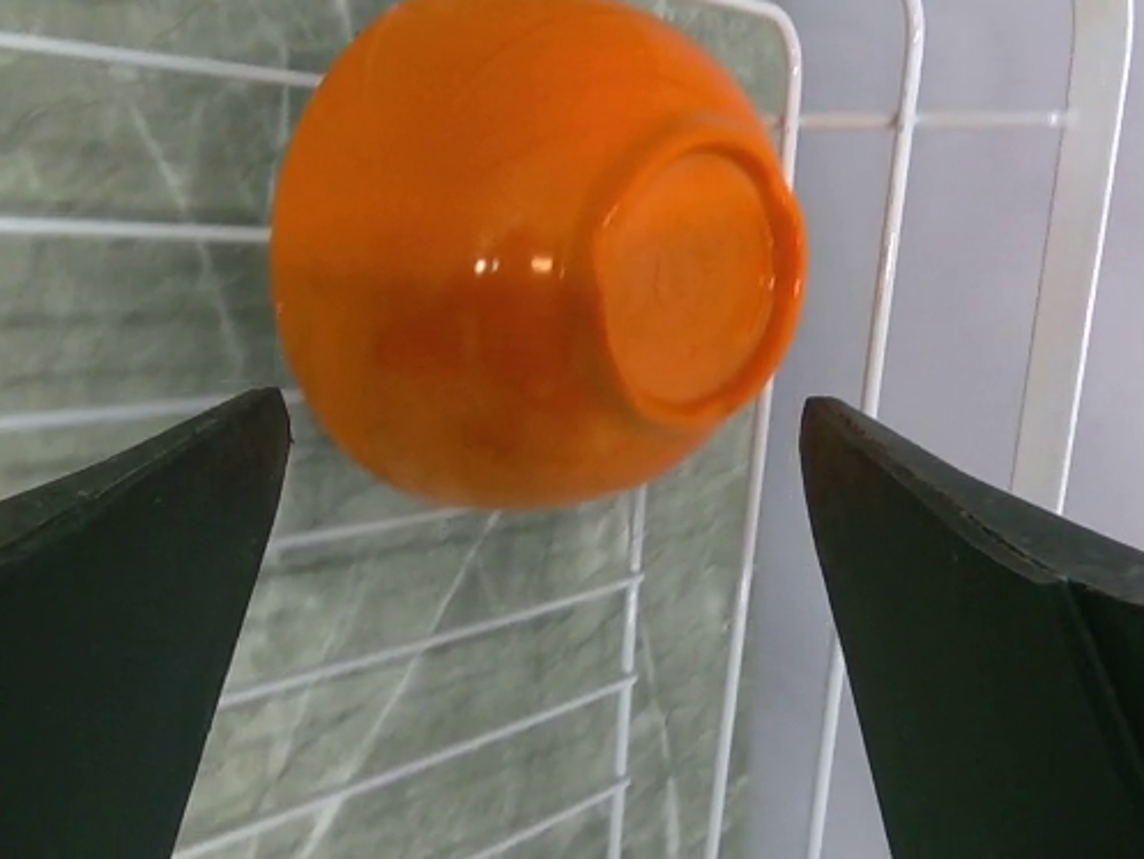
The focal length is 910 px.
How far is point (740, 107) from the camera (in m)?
0.169
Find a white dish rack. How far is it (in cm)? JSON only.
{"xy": [1096, 86], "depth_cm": 16.7}
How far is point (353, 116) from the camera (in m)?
0.159
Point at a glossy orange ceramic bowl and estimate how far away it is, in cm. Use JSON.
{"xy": [539, 224], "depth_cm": 14.7}
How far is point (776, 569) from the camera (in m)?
0.321
